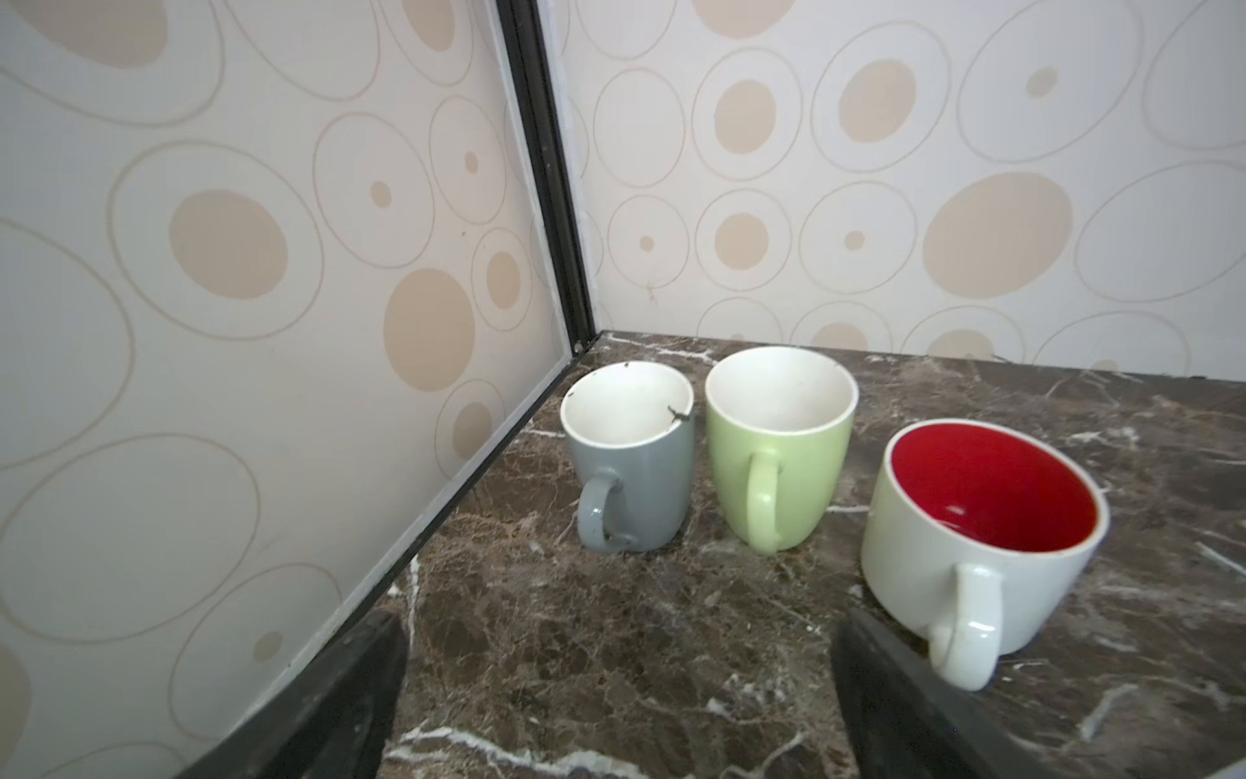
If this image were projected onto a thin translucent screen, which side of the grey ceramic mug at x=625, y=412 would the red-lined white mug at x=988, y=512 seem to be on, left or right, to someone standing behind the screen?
left
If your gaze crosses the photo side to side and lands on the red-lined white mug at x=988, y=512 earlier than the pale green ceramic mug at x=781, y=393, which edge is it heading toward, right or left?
left
